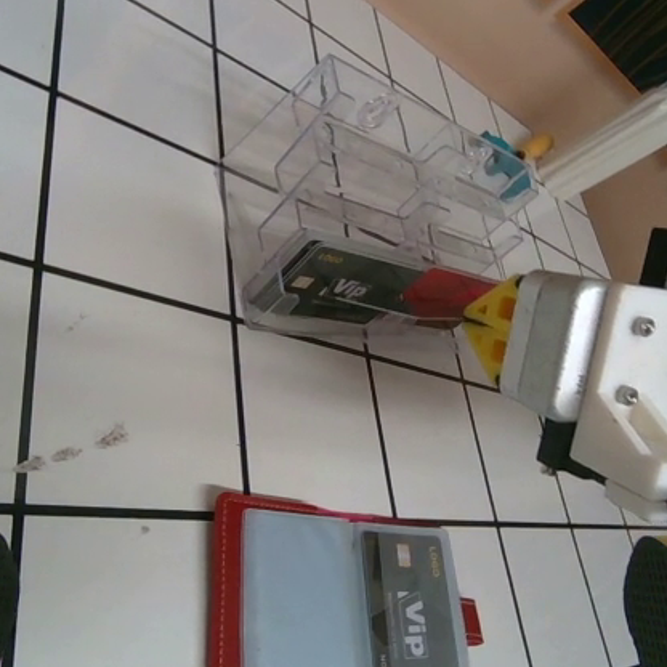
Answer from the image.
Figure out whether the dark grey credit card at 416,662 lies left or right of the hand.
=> In this image, the dark grey credit card at 416,662 sits on the gripper's right.
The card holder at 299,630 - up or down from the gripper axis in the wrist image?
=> In the gripper's camera frame, the direction toward the card holder at 299,630 is down.
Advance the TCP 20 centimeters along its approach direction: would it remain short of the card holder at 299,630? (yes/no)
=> no
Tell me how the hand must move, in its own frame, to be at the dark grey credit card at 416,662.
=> The hand-frame displacement from the fingertips to the dark grey credit card at 416,662 is 4.7 centimeters right, 19.9 centimeters down and 12.9 centimeters forward.
